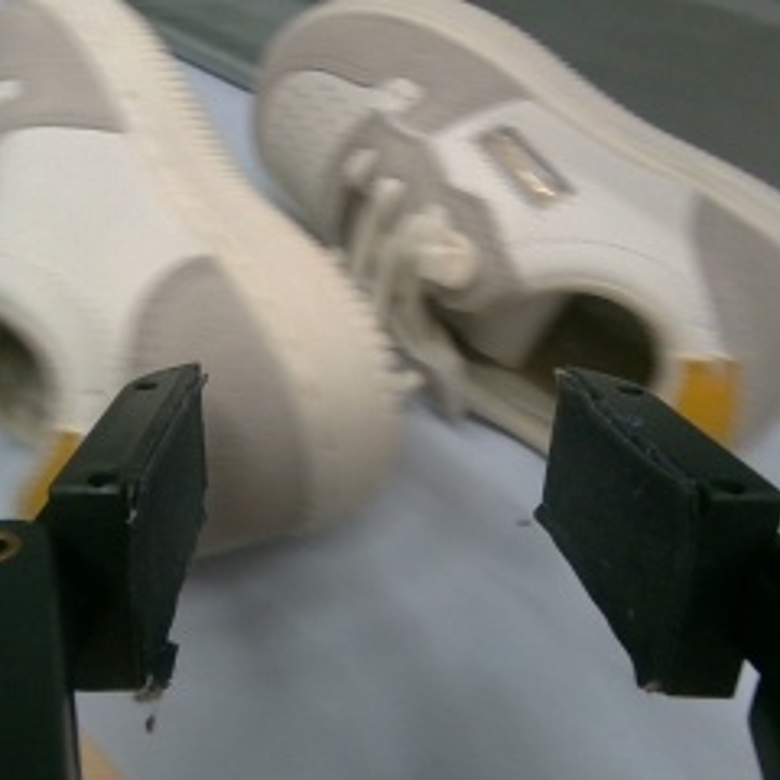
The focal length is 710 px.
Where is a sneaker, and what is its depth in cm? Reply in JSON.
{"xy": [554, 238], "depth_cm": 13.6}
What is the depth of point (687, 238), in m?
0.14
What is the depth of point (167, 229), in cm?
12.9
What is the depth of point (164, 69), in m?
0.15
